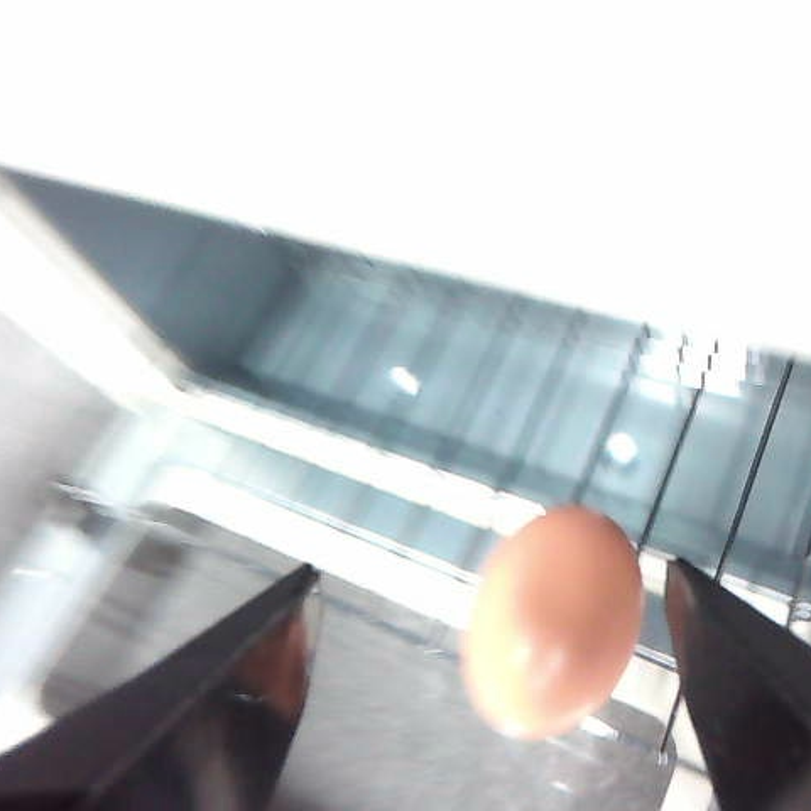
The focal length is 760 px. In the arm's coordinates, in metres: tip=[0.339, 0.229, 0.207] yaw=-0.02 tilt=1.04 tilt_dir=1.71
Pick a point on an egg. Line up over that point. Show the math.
Egg: pixel (555, 617)
Where the gripper would land: (577, 716)
Offset right in the picture ≈ -0.003 m
Offset up in the picture ≈ 0.021 m
Picture right, in the arm's axes = (cos(yaw), sin(yaw)) = (cos(-0.02), sin(-0.02)) = (1.000, -0.020)
Picture up, in the arm's axes = (-sin(yaw), cos(yaw)) = (0.020, 1.000)
Move = offset right · picture right + offset up · picture up = -0.003 · (1.000, -0.020) + 0.021 · (0.020, 1.000) = (-0.003, 0.021) m
Target = tip + move = (0.339, 0.229) + (-0.003, 0.021) = (0.336, 0.250) m
Distance to move = √((-0.003)² + 0.021²) = 0.021 m
Lined up already (within 0.02 m)? 0.021 ≥ 0.02, so no
